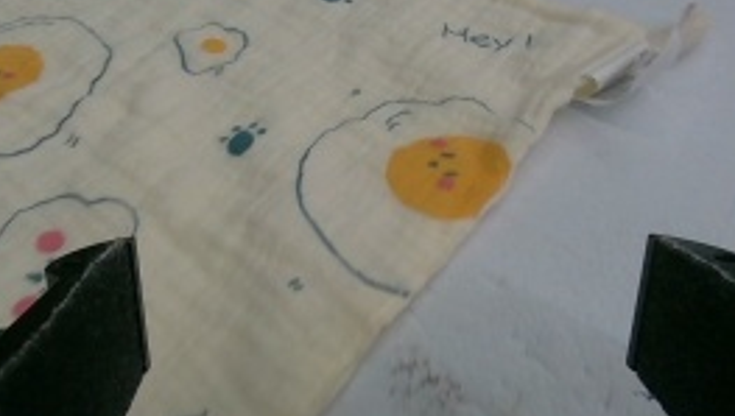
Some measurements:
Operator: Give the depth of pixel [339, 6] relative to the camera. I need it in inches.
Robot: 9.6 inches.
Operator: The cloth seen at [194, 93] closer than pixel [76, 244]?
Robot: No.
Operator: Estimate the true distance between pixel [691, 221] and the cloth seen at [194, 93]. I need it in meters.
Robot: 0.162 meters.
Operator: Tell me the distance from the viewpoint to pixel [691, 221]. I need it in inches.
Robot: 6.8 inches.
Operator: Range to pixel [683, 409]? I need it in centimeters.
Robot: 8.9 centimeters.
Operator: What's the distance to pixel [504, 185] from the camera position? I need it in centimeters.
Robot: 18.3 centimeters.
